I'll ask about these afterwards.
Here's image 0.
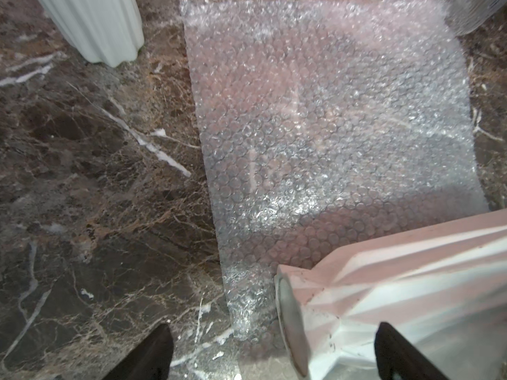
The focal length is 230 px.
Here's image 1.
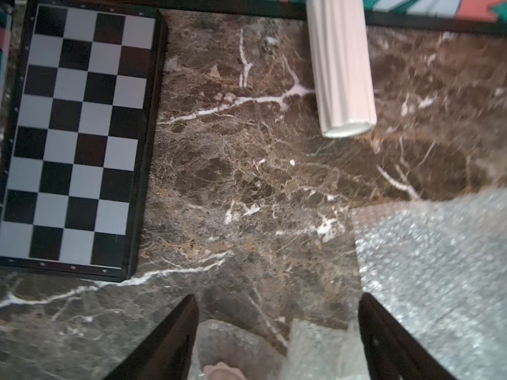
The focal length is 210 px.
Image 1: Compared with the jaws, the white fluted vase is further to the right in the image.
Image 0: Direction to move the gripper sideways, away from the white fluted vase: right.
